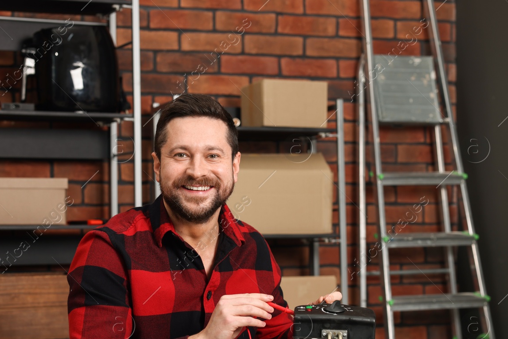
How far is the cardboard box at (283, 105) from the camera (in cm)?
288.1
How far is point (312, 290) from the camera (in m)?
2.83
